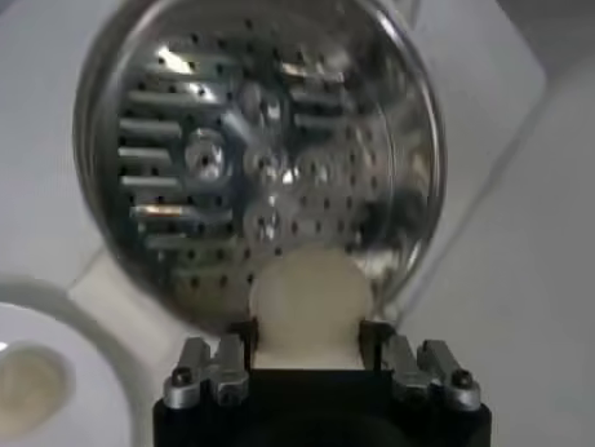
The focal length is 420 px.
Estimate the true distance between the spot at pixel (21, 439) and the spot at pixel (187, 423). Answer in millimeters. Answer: Approximately 412 mm.
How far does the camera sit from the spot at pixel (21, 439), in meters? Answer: Approximately 0.420 m.
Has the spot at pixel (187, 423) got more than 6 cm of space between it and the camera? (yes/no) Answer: Yes.
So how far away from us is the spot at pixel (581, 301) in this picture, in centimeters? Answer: Approximately 50.2 cm.
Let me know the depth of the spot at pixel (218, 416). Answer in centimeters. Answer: Approximately 13.6 cm.
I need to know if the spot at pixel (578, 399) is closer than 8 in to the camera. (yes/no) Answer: No.
